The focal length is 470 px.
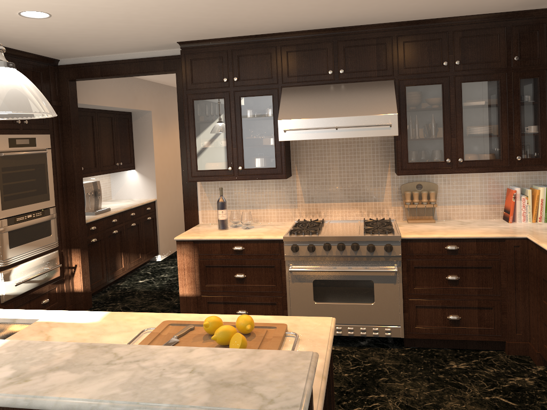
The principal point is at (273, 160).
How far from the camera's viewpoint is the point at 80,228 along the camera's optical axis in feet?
16.0

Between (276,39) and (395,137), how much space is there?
131cm

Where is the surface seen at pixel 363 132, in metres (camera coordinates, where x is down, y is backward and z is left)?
(-0.22, -3.65, -0.70)

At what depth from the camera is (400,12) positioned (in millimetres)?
3528

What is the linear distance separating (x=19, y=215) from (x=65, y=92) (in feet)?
4.40

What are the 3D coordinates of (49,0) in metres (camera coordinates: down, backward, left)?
(-0.96, -2.83, 1.34)

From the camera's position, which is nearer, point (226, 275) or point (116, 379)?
point (116, 379)

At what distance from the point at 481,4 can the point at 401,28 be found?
627mm

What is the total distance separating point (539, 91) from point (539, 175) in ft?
2.48

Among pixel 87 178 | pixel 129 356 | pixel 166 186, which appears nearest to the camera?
pixel 129 356

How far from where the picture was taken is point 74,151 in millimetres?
4808

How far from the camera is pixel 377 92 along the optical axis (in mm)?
3799

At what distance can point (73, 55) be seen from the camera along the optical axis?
4.56 meters

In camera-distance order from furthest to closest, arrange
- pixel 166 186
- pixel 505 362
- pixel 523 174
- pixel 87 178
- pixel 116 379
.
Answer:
1. pixel 166 186
2. pixel 87 178
3. pixel 523 174
4. pixel 505 362
5. pixel 116 379

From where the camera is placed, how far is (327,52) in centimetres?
396

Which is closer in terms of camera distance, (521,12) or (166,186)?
(521,12)

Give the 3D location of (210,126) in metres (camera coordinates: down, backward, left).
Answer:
(-0.30, -4.19, 0.56)

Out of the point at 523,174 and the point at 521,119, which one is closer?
the point at 521,119

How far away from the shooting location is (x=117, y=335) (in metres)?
1.97

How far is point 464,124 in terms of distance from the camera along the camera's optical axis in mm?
3792

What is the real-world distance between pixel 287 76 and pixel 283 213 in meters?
1.27

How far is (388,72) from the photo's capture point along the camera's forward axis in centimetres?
388

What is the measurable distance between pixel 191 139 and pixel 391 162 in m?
1.80
